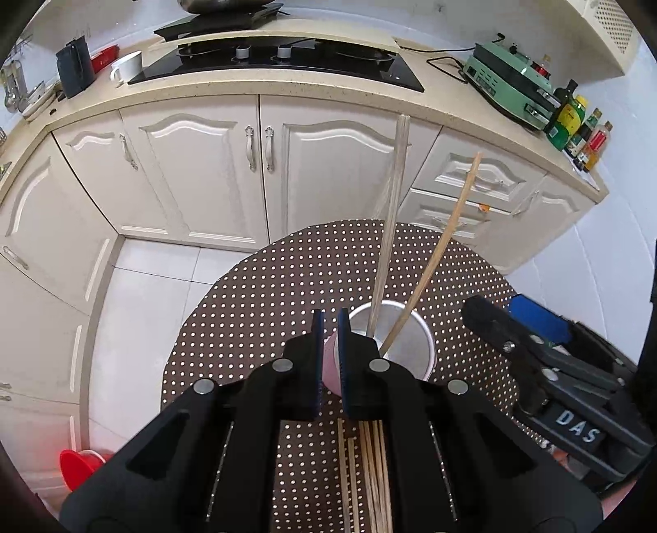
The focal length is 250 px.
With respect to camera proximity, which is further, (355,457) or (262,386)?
(355,457)

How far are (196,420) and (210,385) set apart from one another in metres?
0.015

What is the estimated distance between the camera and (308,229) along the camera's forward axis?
13.23 inches

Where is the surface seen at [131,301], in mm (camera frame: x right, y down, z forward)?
(-866, 207, 843)

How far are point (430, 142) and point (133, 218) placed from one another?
1071 mm

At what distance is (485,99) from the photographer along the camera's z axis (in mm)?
549

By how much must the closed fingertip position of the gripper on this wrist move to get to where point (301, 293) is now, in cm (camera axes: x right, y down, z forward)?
(-3.2, 1.1, 16.0)

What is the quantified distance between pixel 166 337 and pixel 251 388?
1017mm

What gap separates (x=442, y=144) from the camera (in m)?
0.503

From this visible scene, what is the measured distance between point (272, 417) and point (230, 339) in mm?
224

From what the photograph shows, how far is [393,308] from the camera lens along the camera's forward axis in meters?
0.186

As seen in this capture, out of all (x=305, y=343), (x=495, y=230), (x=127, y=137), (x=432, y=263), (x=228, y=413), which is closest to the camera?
(x=228, y=413)

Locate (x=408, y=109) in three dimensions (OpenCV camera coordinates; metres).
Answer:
(0.156, -0.288, 0.427)

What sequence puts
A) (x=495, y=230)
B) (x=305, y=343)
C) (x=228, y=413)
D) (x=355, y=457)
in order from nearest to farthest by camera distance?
(x=228, y=413), (x=305, y=343), (x=355, y=457), (x=495, y=230)

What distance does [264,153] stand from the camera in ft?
1.841

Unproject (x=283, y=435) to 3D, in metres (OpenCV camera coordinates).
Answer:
(-0.047, 0.186, 0.207)

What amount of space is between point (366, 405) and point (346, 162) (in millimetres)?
581

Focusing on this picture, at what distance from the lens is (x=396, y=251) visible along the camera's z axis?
338 mm

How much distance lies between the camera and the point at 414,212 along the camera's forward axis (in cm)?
73.0

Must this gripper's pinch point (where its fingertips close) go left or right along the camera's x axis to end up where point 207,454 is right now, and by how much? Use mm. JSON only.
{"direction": "left", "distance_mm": 31}

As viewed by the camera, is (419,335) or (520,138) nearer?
(419,335)

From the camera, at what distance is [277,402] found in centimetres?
6.3

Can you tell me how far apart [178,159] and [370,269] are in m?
0.585

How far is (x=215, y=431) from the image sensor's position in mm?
52

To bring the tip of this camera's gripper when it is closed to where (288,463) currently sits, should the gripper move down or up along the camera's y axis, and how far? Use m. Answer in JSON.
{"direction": "down", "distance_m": 0.181}

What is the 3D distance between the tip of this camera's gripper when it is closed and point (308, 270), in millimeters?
178

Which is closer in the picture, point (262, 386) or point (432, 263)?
point (262, 386)
